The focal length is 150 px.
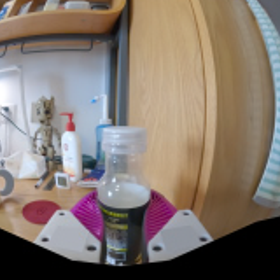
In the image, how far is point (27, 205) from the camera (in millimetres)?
241

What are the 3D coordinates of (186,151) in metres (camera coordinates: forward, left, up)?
(0.231, -0.073, -0.018)

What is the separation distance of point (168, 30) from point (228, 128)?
0.205 meters

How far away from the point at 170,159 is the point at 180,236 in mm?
204

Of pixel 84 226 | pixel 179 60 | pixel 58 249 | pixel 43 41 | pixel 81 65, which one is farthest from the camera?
pixel 81 65

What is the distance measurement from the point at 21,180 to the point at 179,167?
43.0 centimetres

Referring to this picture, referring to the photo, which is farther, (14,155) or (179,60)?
(14,155)

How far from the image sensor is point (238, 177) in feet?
0.695

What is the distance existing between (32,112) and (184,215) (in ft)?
2.058

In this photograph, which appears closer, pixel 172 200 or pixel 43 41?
pixel 172 200

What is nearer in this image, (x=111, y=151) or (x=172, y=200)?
(x=111, y=151)

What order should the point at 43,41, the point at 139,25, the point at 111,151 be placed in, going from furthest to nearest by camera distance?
the point at 43,41 → the point at 139,25 → the point at 111,151

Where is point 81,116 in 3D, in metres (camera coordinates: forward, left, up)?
(0.622, 0.252, 0.100)

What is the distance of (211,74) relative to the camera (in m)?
0.169

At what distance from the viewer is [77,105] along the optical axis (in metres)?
0.608

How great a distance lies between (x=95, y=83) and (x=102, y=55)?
0.140 metres

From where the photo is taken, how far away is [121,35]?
1.373ft

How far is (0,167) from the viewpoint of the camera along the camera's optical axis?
366 millimetres

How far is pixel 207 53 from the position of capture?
165 mm

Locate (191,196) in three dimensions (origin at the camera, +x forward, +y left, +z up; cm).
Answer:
(21.7, -8.2, -8.9)

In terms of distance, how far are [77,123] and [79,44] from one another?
0.353 meters

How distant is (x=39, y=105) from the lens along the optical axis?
41.6 cm

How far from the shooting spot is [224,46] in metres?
0.161
